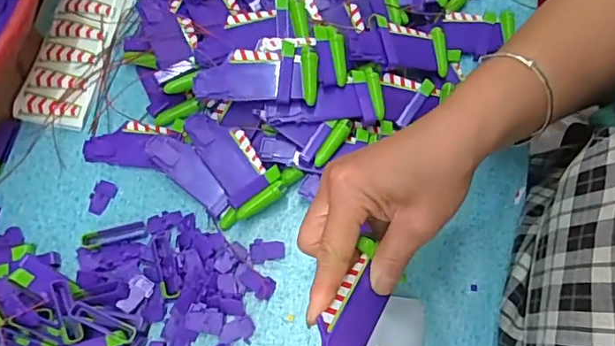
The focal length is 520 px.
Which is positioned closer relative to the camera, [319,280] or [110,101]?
[319,280]

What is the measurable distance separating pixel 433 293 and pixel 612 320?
15.3 centimetres

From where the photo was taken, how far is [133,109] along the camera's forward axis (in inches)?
17.58

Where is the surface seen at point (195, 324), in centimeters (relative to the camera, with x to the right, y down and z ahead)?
(-8.0, 10.9, 37.5)

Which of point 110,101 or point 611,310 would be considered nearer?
point 611,310

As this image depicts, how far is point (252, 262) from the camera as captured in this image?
1.307ft

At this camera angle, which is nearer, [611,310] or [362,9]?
[611,310]

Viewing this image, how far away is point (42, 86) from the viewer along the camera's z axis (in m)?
0.45

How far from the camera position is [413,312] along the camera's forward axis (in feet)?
1.25

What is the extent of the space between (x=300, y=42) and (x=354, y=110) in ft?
0.21

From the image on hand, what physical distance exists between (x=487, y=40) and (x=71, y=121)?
0.36 metres

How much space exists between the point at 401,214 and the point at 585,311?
104 mm

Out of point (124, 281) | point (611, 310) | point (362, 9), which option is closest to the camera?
point (611, 310)

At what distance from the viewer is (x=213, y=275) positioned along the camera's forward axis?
38.5cm

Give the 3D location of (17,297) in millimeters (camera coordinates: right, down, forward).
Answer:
(-198, 86, 364)

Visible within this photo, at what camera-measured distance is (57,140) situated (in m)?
0.44

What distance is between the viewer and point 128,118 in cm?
43.9

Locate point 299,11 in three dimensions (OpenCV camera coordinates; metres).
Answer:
(-0.005, -0.125, 0.414)

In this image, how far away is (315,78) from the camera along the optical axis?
0.39 meters

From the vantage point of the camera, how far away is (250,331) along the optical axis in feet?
1.24

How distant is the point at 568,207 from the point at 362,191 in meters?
0.12

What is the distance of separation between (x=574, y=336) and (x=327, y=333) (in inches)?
5.04

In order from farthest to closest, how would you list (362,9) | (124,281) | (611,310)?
(362,9) → (124,281) → (611,310)
